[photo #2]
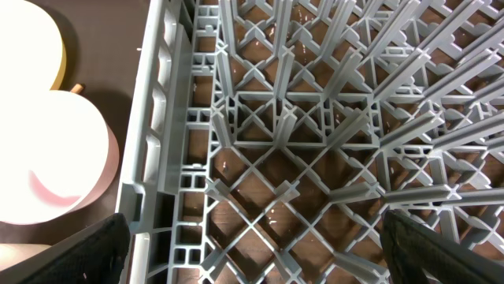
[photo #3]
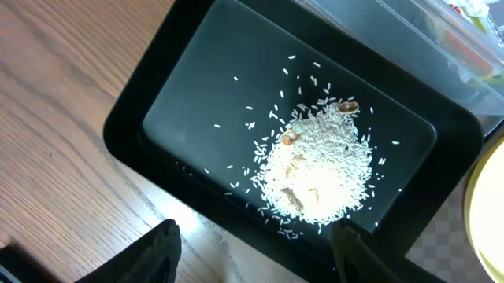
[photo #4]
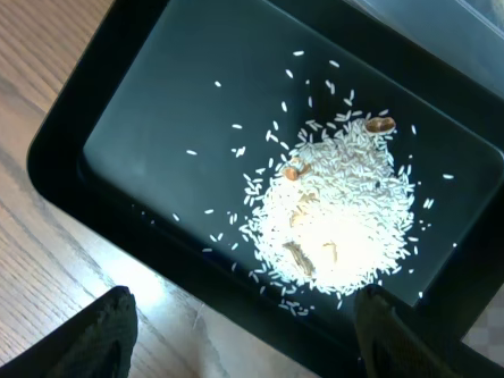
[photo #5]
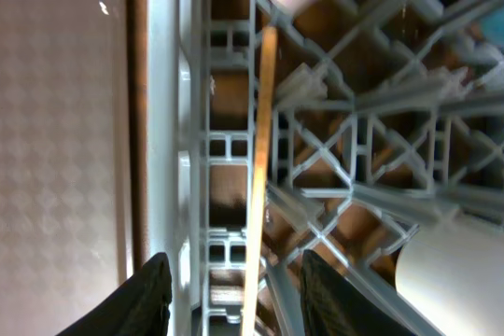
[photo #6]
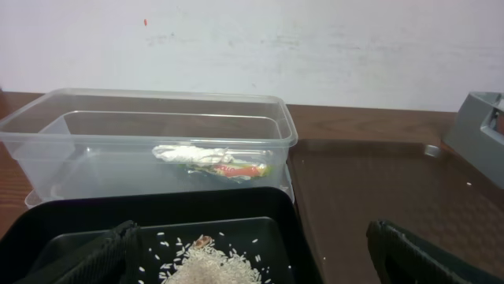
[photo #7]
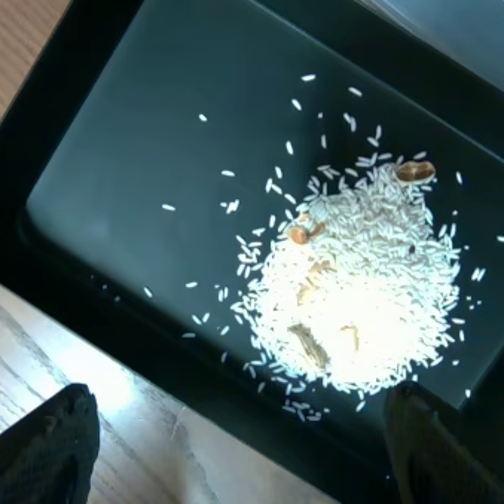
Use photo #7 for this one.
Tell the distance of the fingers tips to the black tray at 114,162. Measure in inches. The distance separating the black tray at 114,162 from the fingertips is 7.1 in.
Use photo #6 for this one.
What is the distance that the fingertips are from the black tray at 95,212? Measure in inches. The black tray at 95,212 sits 9.8 in from the gripper's fingertips.
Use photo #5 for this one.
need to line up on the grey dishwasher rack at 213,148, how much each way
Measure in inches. Along its own axes, the gripper should go toward the grey dishwasher rack at 213,148 by 0.4 in to the left and 0.1 in up.
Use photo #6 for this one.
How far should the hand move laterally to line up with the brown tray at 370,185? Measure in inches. Lining my fingers up with the brown tray at 370,185 takes a sideways move of 6.7 in to the right.
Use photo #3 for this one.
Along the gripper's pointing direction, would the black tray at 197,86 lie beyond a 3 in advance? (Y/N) Y
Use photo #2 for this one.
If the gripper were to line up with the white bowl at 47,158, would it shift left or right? For alignment with the white bowl at 47,158, the direction of travel is left.
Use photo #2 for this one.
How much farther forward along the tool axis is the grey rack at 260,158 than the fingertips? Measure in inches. Along where the gripper points, the separation between its tips and the grey rack at 260,158 is 5.9 in.
